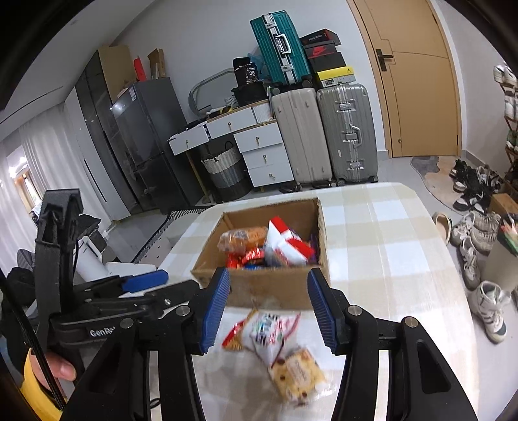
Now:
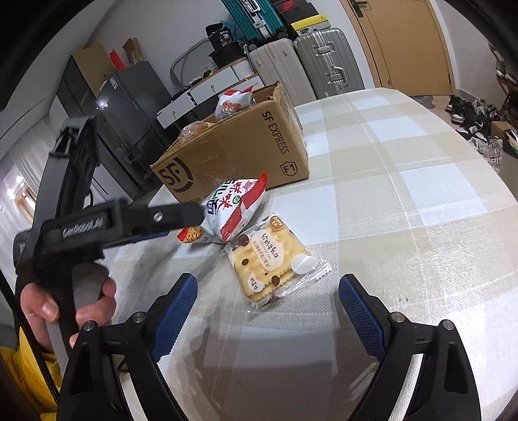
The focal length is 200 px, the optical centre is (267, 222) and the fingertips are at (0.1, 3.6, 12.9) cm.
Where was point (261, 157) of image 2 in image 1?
[297, 294]
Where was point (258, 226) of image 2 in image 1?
[291, 352]
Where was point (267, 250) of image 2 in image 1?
[299, 373]
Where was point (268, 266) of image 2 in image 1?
[299, 384]
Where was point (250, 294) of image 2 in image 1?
[287, 399]
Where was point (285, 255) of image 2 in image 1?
[311, 379]
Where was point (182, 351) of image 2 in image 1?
out of view
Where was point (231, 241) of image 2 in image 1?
[272, 363]
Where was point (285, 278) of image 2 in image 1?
[310, 393]
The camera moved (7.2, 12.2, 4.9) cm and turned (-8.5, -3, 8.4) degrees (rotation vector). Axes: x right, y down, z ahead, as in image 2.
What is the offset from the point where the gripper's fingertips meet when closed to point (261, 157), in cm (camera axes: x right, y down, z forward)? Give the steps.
Same point in image 1: (297, 294)
Lens distortion: too large to triangulate
Depth ~ 20.0 cm
Right of the camera ~ -0.6 cm
Down from the camera ~ -6.8 cm
From the fingertips = (right, down, depth) - fingertips = (-0.6, -6.8, 20.0) - (0.1, 3.6, 12.9) = (-0.7, -10.4, 7.1) cm
Is that point where the fingertips would close? no
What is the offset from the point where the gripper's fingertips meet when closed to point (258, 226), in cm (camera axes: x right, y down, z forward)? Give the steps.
Same point in image 1: (291, 352)
Lens distortion: too large to triangulate
Depth ~ 18.3 cm
Right of the camera = (x - centre x) * depth / focal length = (258 - 267) * 18.3 / 200 = -0.8 cm
Down from the camera = (y - centre y) * depth / focal length = (226 - 222) * 18.3 / 200 = 0.4 cm
From the fingertips = (right, down, depth) - fingertips = (-0.8, 0.4, 18.3) - (0.1, 3.6, 12.9) = (-0.9, -3.2, 5.4) cm
Is that point where the fingertips would close? no
